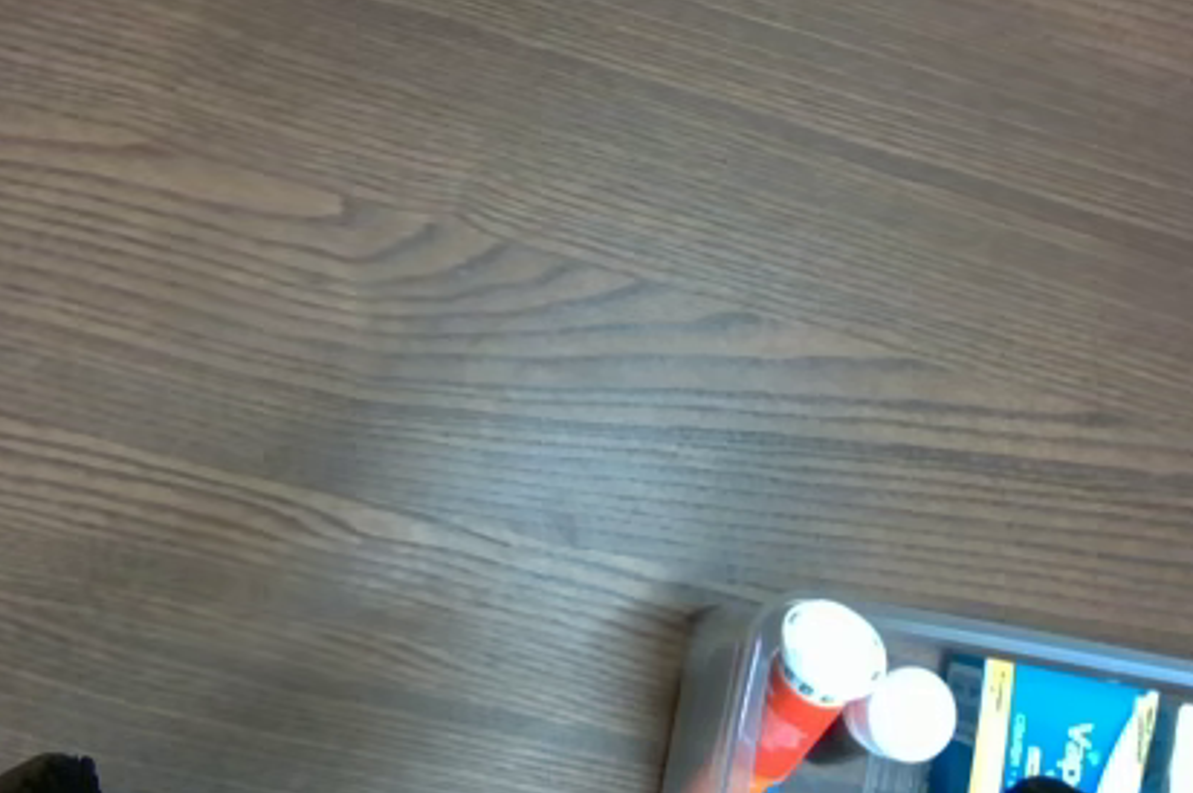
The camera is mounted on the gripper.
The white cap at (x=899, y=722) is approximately 3.2 cm in width.
